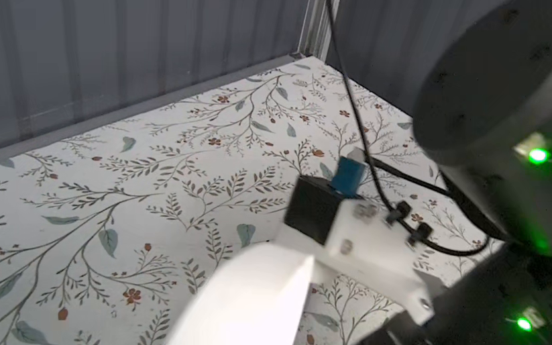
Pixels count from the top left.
[request] distance camera the spot at pixel [233, 40]
Measure in centimetres.
[reply] 71.1
[request] farther from camera: the spot at pixel [538, 105] than the spot at pixel [441, 143]? Write 1 for yes and 0 for no.
[reply] 0
[request] Tell me the distance from the viewpoint to the spot at pixel [183, 340]. Measure in centimetres.
[reply] 7.0
[request] What's the depth to the spot at pixel [77, 47] in centimetres?
[reply] 53.1
[request] Judging from the image, how far is the spot at pixel [538, 105] from the spot at pixel [233, 40] in centimetres?
[reply] 63.6
[request] From the camera, how far is the spot at pixel [51, 307] in centimetres?
[reply] 36.9
[request] I need the actual distance from the spot at pixel [77, 47] to the spot at pixel [51, 307], not the on-screen one. Measure in centimetres.
[reply] 27.2
[request] Estimate how far the spot at pixel [183, 340] lies from the spot at pixel [388, 218] in the physical scene. Measure in centimetres.
[reply] 16.9
